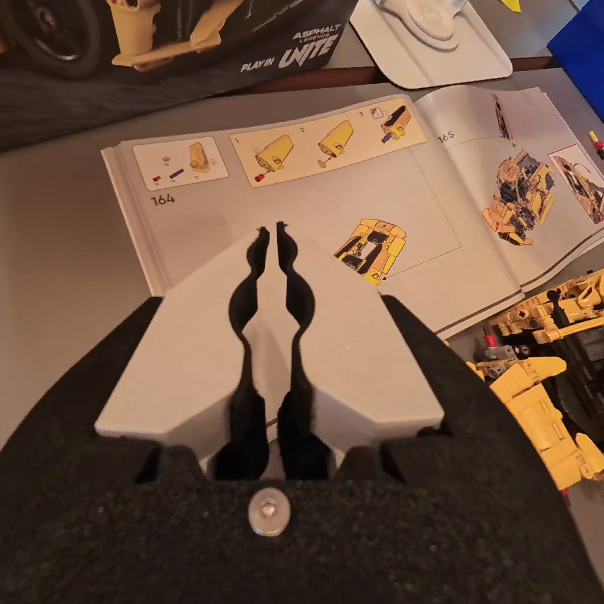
The range from the camera to the spot at [46, 306] is 17.3 cm.
Relative to the camera, the spot at [156, 19] sits at a depth of 16.1 cm.
Measured from the camera, the open instruction booklet at [312, 204] is 25.1 cm away.
